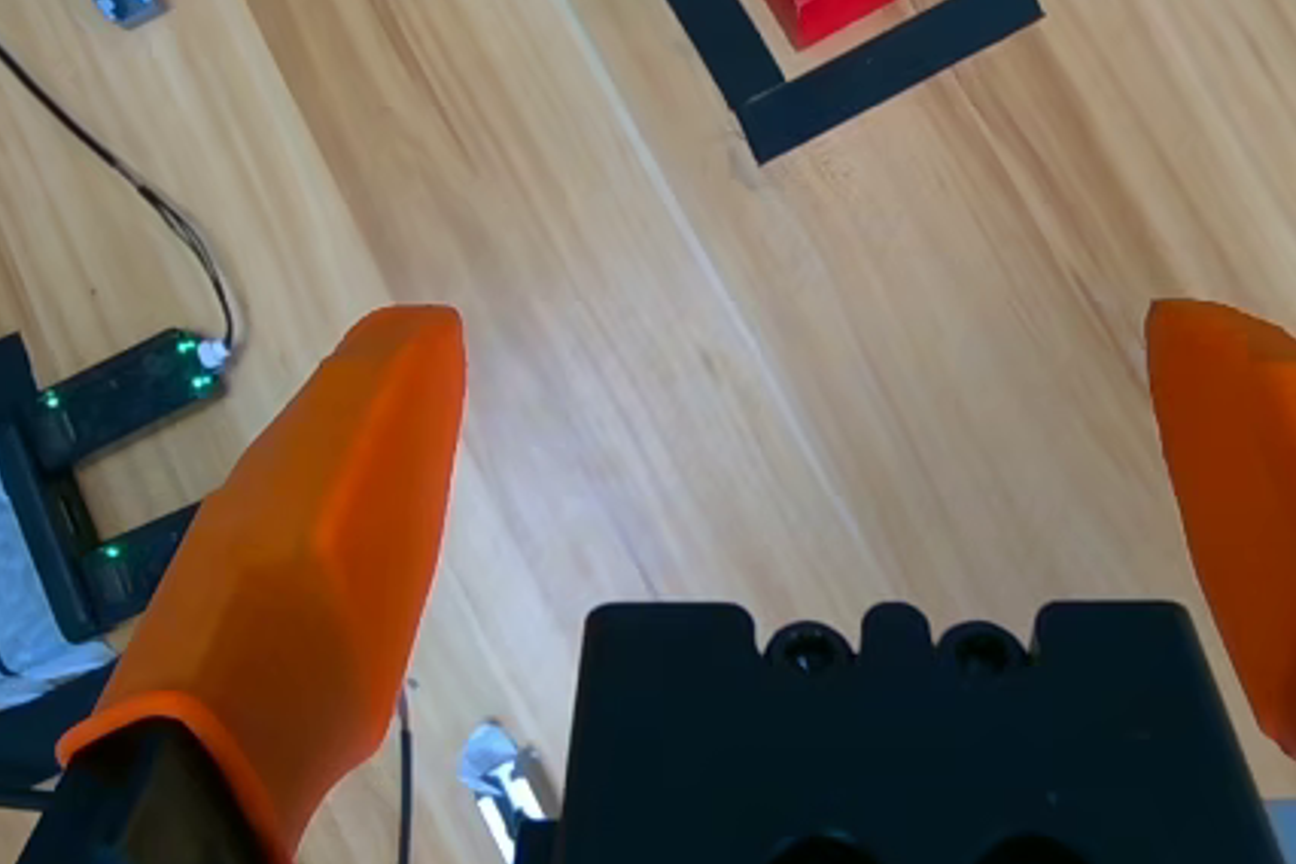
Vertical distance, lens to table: 0.361 m
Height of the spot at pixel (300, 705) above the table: 0.260 m
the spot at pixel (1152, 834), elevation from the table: 0.289 m
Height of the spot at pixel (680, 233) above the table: 0.000 m
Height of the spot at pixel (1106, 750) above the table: 0.285 m
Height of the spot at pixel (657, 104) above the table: 0.000 m
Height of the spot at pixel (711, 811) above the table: 0.288 m
